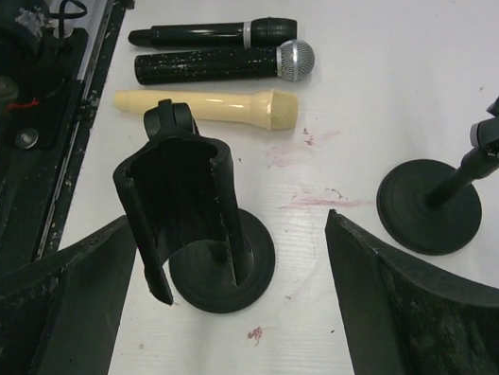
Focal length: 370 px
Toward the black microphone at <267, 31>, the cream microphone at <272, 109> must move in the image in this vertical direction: up.
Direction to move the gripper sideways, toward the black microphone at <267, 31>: right.
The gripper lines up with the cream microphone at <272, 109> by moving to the right.
